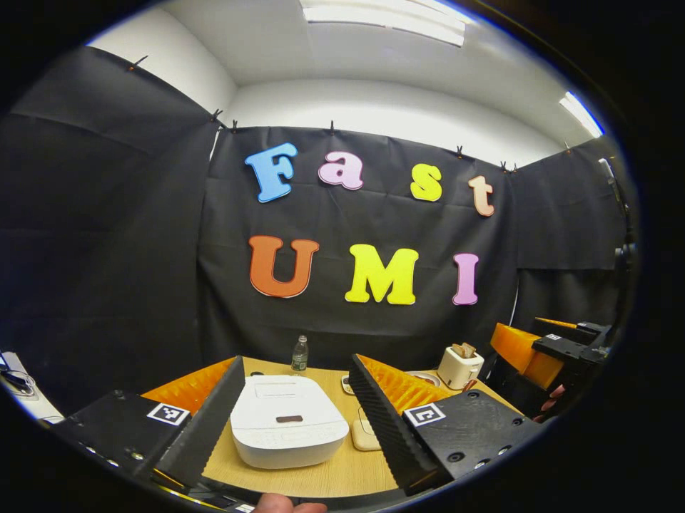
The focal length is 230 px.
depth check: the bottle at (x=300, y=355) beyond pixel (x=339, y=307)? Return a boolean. false
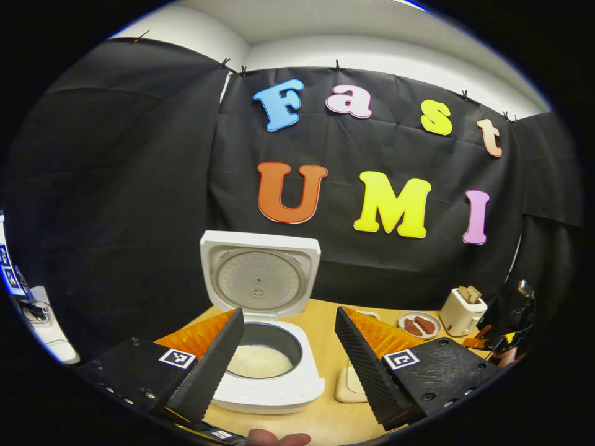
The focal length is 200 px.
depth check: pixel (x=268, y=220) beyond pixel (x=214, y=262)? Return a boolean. true
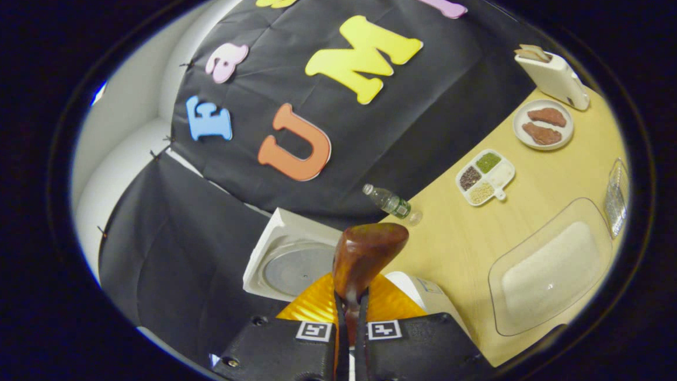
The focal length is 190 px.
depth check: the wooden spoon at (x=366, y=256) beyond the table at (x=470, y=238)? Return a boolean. false
